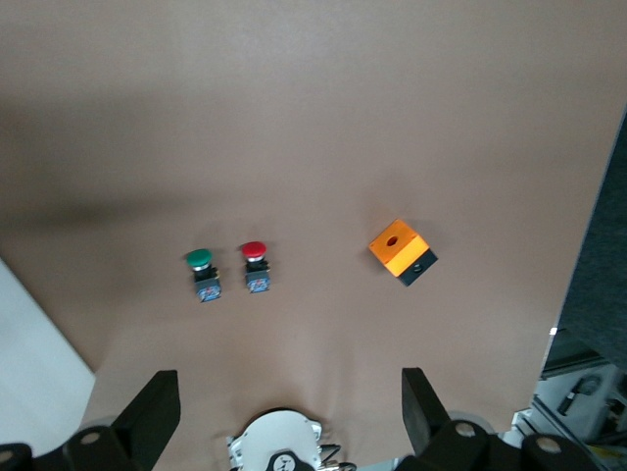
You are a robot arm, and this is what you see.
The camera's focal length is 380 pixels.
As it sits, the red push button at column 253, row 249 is 3.1 centimeters tall.
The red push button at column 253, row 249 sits 59.3 centimeters from the camera.
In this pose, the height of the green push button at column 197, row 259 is 3.3 centimeters.
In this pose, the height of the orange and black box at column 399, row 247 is 7.7 centimeters.
